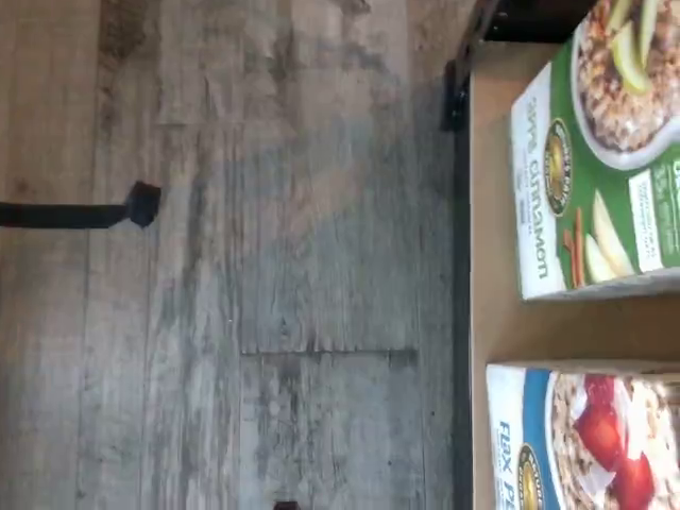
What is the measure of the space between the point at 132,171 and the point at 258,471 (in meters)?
0.245

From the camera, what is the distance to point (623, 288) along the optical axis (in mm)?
301

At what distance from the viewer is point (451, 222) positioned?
0.489 metres

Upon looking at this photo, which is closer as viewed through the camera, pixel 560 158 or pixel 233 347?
pixel 560 158

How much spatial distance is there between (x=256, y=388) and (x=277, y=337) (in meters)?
0.040

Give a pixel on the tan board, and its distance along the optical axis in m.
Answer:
(494, 223), 0.407 m

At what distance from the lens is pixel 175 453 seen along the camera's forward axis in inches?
18.28

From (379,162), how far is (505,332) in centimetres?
17.2

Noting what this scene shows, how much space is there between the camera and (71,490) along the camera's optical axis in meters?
0.461

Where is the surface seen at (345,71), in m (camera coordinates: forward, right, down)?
(0.506, -0.003, -0.154)

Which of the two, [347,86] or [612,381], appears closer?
[612,381]

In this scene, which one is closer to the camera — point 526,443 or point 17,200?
point 526,443

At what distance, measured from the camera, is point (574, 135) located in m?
0.304

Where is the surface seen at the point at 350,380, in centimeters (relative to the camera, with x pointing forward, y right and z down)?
(47.1, 0.1, 8.4)

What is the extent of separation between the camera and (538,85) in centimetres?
35.4

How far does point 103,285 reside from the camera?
482mm

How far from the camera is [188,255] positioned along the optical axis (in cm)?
48.5

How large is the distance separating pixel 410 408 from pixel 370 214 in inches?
5.84
